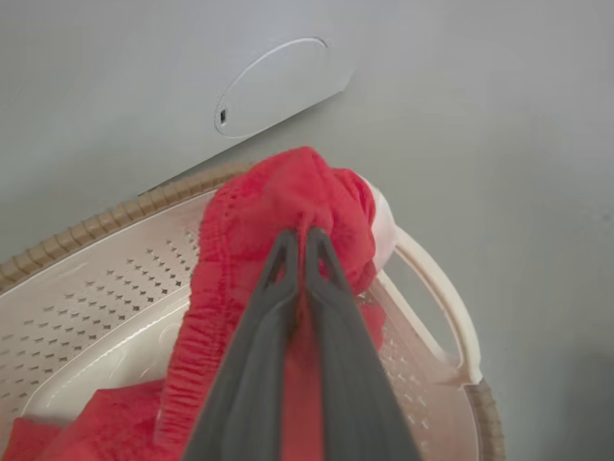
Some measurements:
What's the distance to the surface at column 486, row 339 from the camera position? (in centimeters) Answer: 35.7 cm.
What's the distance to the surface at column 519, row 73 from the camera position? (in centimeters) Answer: 45.4 cm.
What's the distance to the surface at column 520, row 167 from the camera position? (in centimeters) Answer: 41.6 cm.
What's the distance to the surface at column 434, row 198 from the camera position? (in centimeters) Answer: 38.7 cm.
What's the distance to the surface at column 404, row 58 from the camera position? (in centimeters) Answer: 43.3 cm.
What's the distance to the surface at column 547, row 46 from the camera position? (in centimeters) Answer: 47.5 cm.
